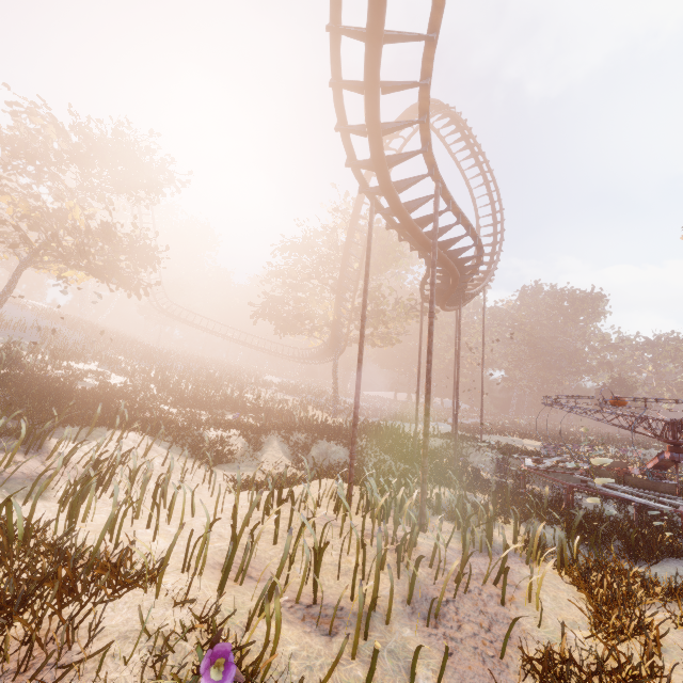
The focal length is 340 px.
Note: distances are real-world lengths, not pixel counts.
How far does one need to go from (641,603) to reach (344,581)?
5374mm

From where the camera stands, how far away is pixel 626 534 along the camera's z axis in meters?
9.48

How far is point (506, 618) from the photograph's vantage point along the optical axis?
18.6 feet

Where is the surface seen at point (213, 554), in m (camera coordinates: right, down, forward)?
(-2.13, 3.56, 5.71)

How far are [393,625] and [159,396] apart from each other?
2001 cm

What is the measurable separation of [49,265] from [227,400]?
14435 mm

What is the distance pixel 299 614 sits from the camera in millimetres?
4617

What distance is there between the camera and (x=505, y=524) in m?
10.3

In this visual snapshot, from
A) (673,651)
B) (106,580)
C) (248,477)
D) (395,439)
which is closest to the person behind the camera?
(106,580)

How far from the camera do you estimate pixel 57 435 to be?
10.3m

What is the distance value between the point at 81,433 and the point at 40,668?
406 inches

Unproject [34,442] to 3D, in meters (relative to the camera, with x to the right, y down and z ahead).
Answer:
(-8.50, 2.79, 9.46)

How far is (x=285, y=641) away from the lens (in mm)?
4062

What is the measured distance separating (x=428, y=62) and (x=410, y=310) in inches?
996

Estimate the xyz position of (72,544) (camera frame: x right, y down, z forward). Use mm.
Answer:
(-3757, 2835, 4762)

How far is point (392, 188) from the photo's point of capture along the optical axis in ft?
30.3

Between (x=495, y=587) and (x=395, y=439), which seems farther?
(x=395, y=439)

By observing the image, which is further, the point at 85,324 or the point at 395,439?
the point at 85,324

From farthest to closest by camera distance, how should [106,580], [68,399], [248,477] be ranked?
1. [68,399]
2. [248,477]
3. [106,580]

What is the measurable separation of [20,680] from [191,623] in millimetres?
1324

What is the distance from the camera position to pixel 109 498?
27.9 feet

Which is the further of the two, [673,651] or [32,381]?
[32,381]
